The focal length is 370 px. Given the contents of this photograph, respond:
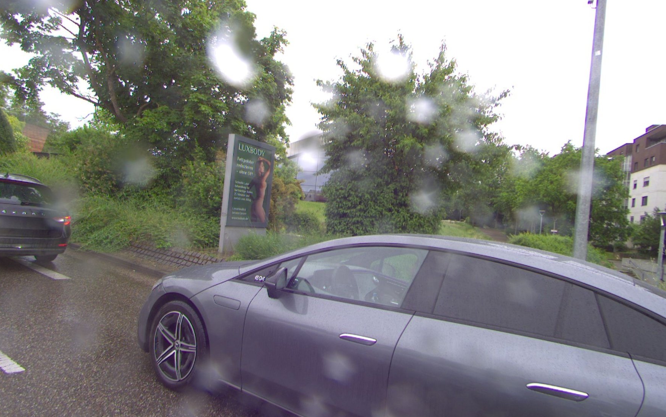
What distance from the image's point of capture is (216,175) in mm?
10213

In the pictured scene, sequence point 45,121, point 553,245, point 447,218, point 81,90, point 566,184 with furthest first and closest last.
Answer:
point 45,121
point 566,184
point 553,245
point 81,90
point 447,218

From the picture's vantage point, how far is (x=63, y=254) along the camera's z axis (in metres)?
6.28

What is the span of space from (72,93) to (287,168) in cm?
1243

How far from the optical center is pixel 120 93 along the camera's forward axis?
12507 millimetres

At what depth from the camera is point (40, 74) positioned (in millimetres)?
13631

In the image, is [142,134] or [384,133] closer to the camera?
[384,133]

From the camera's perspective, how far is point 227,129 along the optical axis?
35.1ft

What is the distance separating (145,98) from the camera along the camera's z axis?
11719 millimetres

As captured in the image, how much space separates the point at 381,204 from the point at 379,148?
1.18 metres

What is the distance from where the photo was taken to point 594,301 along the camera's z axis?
184 centimetres

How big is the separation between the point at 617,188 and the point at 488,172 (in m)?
39.9

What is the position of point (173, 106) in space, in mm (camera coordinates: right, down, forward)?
(-5530, -3383, 12905)

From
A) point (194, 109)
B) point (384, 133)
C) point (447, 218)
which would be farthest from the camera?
point (194, 109)

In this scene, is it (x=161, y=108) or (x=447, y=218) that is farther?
(x=161, y=108)

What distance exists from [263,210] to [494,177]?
5.16m

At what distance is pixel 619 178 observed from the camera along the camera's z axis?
37.0 meters

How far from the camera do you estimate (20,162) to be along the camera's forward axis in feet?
59.0

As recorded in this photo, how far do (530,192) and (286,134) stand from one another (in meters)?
30.7

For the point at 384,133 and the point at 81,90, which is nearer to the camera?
the point at 384,133

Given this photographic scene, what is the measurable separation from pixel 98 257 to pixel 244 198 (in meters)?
3.41

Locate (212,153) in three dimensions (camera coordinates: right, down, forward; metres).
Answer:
(-3.58, -1.57, 11.10)

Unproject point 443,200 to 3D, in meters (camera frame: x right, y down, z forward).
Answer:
(2.42, -0.17, 8.25)
